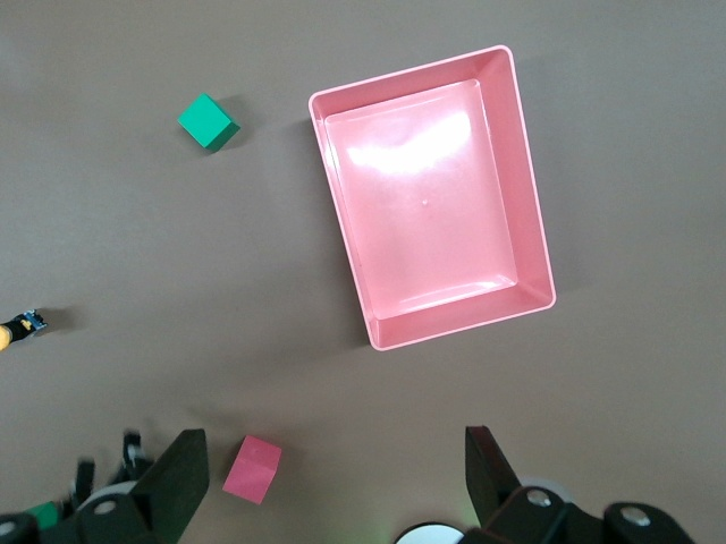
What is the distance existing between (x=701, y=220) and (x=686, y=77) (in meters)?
0.202

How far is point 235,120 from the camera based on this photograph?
59.4cm

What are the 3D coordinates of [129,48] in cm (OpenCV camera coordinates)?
(-31.0, -29.7, 57.2)

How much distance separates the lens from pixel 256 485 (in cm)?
63.4

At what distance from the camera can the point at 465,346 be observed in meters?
0.664

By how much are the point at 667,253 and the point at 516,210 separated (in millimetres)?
256

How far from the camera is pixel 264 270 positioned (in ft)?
2.079

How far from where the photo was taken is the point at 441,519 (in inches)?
28.37

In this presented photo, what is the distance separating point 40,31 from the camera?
0.565m

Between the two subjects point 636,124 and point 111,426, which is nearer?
point 636,124

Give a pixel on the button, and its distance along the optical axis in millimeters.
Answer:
(14, 331), 580 millimeters

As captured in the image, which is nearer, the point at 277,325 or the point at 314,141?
the point at 314,141

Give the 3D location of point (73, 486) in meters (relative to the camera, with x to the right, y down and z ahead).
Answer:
(-0.462, 0.337, 0.687)

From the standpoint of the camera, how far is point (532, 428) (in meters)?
0.693

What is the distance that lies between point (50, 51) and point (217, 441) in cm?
59.3

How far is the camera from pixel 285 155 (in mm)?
605

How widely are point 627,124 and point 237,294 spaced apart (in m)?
0.603

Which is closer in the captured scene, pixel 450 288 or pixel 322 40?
pixel 322 40
